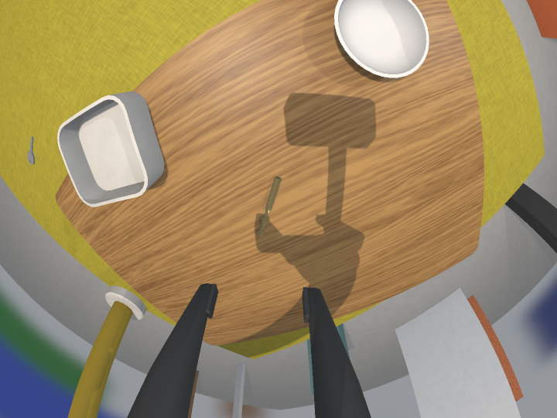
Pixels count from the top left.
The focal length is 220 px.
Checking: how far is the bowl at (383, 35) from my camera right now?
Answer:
Close to 14.2 centimeters.
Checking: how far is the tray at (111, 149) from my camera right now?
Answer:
Close to 19.7 centimeters.
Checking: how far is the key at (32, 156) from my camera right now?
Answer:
Close to 18.7 centimeters.
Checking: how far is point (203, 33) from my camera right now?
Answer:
Close to 14.7 centimeters.
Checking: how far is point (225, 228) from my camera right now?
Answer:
Close to 25.5 centimeters.
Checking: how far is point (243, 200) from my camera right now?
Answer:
Close to 23.6 centimeters.
